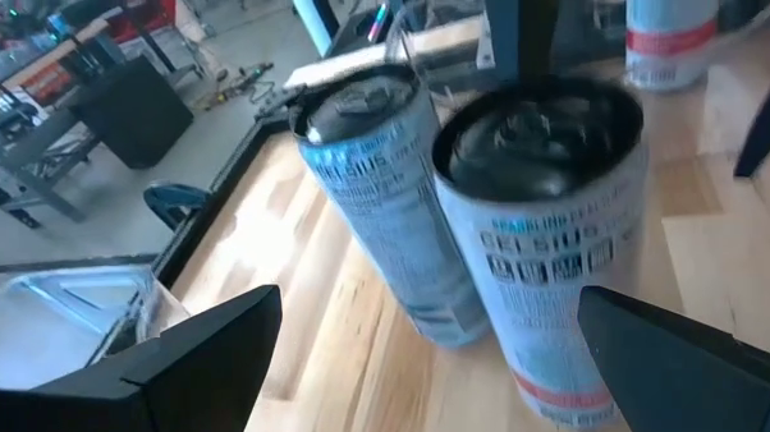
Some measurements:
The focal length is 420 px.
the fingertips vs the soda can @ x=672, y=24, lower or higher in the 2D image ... lower
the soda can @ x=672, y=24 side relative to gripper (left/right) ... right
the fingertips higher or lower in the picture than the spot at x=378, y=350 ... higher
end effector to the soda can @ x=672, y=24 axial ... 22.1 cm
